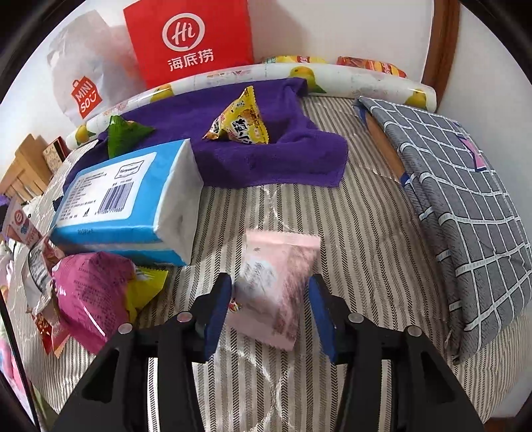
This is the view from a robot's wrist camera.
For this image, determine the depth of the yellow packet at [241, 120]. Maybe 7.6 inches.
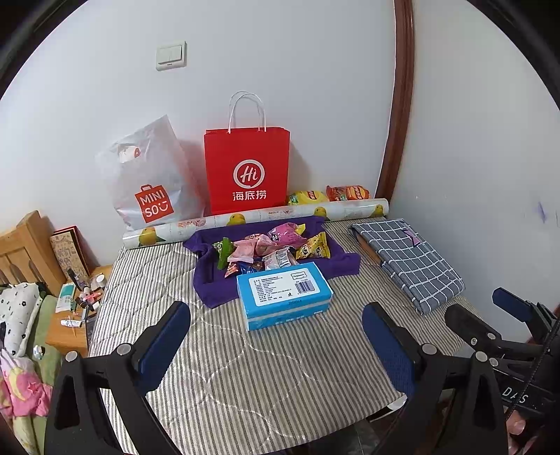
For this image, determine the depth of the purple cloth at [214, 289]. Maybe 15.2 inches.
